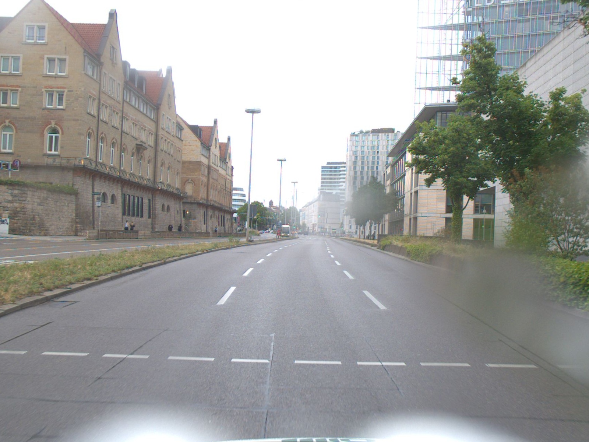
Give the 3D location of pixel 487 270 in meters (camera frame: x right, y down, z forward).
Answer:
(5.11, 1.25, 15.70)

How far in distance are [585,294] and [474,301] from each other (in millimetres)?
2253

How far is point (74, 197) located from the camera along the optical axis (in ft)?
175

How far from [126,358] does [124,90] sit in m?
62.5

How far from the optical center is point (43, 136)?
179 ft

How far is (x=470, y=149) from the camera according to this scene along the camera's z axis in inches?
1361

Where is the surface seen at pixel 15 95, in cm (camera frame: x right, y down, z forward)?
(-2584, -1110, 5508)

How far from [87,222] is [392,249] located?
32.7 meters

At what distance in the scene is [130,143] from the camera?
67891mm

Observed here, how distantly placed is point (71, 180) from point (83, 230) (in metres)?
4.47

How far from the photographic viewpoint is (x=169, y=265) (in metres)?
19.9

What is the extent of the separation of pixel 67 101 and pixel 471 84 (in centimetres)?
4247

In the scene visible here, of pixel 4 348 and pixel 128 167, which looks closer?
pixel 4 348

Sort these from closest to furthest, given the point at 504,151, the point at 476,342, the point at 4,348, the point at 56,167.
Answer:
the point at 4,348
the point at 476,342
the point at 504,151
the point at 56,167

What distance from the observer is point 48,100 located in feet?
180

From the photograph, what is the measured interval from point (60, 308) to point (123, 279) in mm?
5098

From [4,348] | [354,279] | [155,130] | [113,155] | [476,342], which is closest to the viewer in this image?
[4,348]

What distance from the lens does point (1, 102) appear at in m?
54.9

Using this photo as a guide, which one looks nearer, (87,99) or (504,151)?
(504,151)

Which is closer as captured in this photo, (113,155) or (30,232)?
(30,232)

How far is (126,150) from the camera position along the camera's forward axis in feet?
219

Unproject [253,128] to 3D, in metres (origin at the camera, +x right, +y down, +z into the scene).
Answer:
(-3.84, -8.27, 55.84)

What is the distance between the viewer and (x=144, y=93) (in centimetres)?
7625
